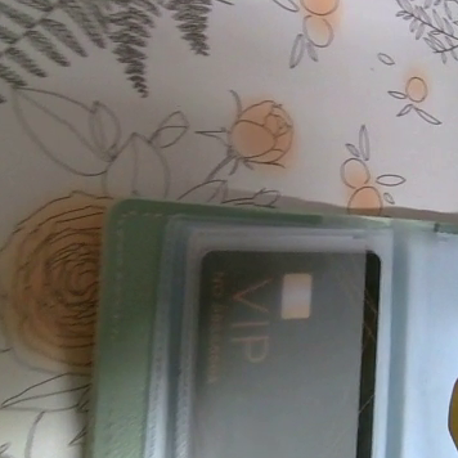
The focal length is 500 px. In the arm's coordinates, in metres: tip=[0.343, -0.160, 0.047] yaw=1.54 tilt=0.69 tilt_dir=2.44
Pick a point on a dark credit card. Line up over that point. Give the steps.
Dark credit card: pixel (284, 363)
Going straight down, the gripper lands at: (199, 370)
Gap right in the picture ~ 0.023 m
Gap up in the picture ~ -0.001 m
Picture right, in the arm's axes = (cos(yaw), sin(yaw)) = (cos(1.54), sin(1.54)) = (0.031, 1.000)
Picture up, in the arm's axes = (-sin(yaw), cos(yaw)) = (-1.000, 0.031)
Move = gap right * picture right + gap up * picture up = 0.023 * (0.031, 1.000) + (-0.001) * (-1.000, 0.031) = (0.002, 0.023) m
Goal = tip + move = (0.343, -0.160) + (0.002, 0.023) = (0.345, -0.137) m
Length of the move = sqrt(0.002**2 + 0.023**2) = 0.023 m
Lined up to begin with (within 0.02 m)? 0.023 >= 0.02, so no
